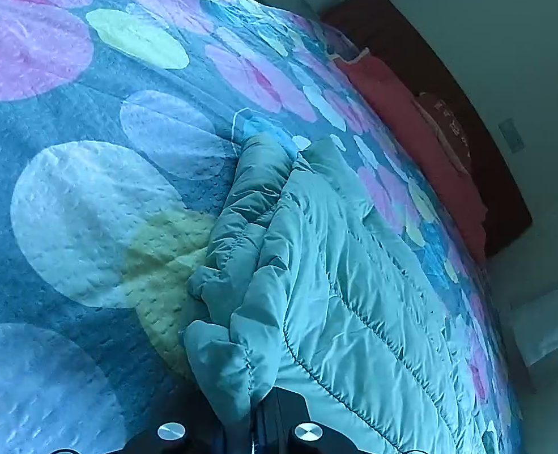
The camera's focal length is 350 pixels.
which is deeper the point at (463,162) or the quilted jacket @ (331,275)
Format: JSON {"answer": "point at (463,162)"}
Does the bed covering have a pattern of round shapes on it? Yes, the bed covering is patterned with large colourful circles.
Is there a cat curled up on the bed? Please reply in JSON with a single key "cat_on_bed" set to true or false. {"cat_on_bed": false}
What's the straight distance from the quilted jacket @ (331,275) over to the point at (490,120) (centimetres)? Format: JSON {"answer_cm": 175.9}
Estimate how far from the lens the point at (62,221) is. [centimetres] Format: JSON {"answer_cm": 12.2}
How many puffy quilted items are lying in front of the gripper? Just one
